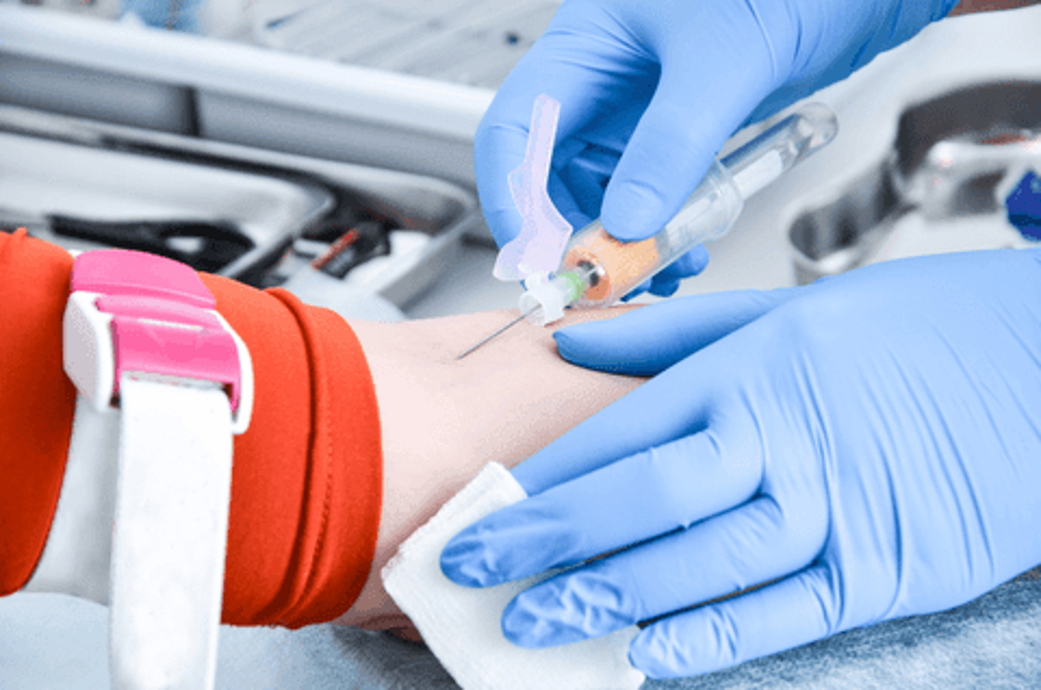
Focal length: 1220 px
- width of the plastic buckle clasp: 47 mm.
